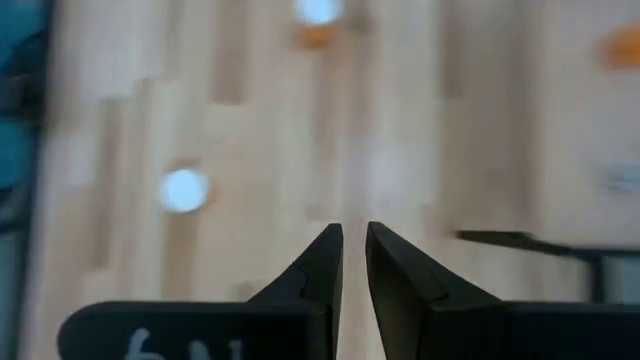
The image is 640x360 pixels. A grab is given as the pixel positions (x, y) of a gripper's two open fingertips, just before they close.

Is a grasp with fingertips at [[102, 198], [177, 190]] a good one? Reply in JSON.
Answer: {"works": false, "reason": "finger_hits_object"}

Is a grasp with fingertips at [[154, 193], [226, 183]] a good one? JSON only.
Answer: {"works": true}

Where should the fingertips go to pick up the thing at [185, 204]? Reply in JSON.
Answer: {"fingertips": [[184, 223], [190, 160]]}

